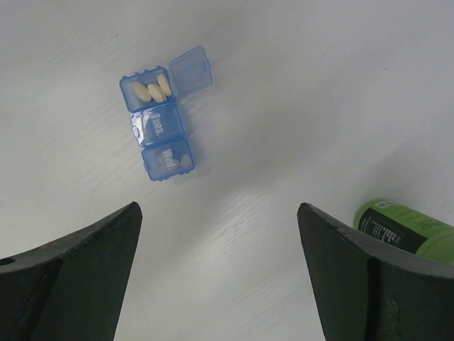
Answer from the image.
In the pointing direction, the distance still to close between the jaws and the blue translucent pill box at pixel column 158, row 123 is 91mm.
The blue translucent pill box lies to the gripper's left.
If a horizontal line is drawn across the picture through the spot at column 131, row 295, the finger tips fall above it.
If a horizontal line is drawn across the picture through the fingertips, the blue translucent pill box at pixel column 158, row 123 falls above it.
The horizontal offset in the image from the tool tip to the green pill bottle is 132mm to the right.
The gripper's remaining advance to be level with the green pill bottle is 17mm.
